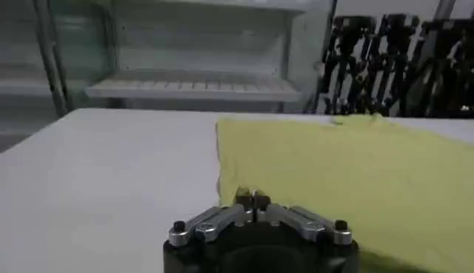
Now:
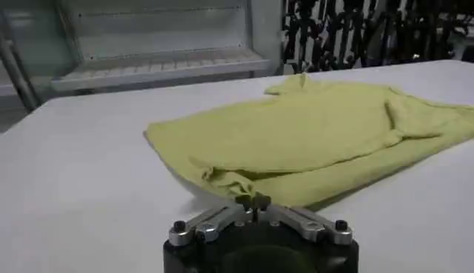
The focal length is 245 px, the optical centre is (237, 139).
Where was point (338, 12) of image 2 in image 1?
[380, 53]
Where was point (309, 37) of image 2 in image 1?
[348, 74]
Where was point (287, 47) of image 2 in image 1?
[323, 82]
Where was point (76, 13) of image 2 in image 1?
[121, 25]
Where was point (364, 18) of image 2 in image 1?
[408, 61]
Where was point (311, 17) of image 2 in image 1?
[352, 54]
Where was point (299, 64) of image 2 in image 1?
[333, 101]
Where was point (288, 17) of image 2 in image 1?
[328, 51]
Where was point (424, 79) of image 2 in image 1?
out of view
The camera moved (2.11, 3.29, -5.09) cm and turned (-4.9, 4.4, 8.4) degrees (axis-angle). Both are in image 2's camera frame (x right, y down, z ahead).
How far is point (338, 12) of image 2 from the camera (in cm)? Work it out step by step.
In image 1: (380, 53)
Lens distortion: small
Corrected for the turn = (380, 53) rotated by (4.9, -4.4, -8.4) degrees = (345, 14)
Disparity in x = 345 - 338 = 7 px, too small to triangulate
Depth ≈ 127.8 cm
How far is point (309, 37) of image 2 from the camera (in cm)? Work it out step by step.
In image 1: (348, 74)
Lens distortion: small
Corrected for the turn = (348, 74) rotated by (4.9, -4.4, -8.4) degrees = (317, 39)
Disparity in x = 317 - 309 = 8 px, too small to triangulate
Depth ≈ 119.6 cm
